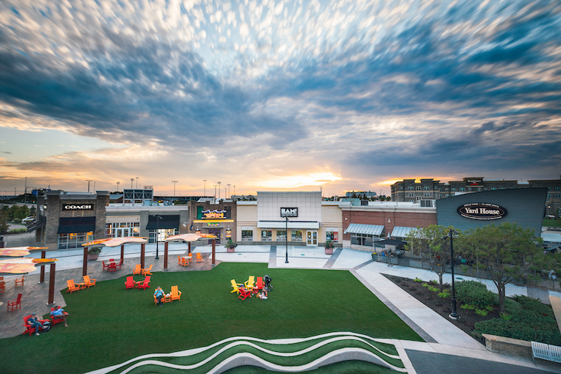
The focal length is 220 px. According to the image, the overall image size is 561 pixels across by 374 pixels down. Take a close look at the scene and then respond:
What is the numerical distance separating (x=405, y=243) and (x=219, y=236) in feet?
91.3

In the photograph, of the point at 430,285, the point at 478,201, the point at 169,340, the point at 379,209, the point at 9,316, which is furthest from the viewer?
the point at 379,209

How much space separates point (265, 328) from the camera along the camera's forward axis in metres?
13.2

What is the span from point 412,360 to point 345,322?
12.9 ft

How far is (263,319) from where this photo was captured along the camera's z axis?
14.3 metres

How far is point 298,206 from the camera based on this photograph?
3734 cm

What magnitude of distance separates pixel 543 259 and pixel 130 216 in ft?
150

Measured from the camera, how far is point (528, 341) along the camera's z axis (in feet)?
37.2

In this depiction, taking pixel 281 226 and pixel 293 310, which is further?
pixel 281 226

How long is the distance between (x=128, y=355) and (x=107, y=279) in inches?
538

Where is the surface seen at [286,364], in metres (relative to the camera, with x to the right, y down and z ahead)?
(0.27, 8.03, 10.20)

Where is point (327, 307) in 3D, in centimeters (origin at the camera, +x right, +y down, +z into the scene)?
(333, 854, 1587)

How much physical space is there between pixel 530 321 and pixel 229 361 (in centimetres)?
1731

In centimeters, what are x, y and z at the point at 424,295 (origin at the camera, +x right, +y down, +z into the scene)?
(1155, 870, 1803)

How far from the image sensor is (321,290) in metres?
19.1

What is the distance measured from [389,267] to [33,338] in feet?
94.9

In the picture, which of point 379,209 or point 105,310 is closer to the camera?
point 105,310

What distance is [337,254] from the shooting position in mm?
31281

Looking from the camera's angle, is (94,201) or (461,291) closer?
(461,291)

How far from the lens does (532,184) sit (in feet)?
255

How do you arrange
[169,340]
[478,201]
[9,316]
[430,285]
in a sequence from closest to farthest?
[169,340]
[9,316]
[430,285]
[478,201]

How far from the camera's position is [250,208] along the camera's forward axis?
3816 cm

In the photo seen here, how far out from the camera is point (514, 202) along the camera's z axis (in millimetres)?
22234
